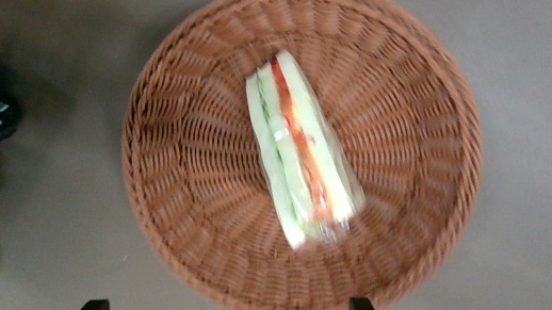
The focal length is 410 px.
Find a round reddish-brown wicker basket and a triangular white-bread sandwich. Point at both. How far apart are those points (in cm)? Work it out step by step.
Round reddish-brown wicker basket: at (414, 202), depth ≈ 37.9 cm
Triangular white-bread sandwich: at (302, 153), depth ≈ 28.7 cm
Difference across the image ≈ 11.6 cm
Depth difference = 37.9 − 28.7 = 9.2 cm
Distance = √(difference across the image² + depth difference²) = √(11.6² + 9.2²) = 14.8 cm
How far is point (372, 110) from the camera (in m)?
0.364
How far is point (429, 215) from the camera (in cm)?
36.2
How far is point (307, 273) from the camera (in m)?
0.398
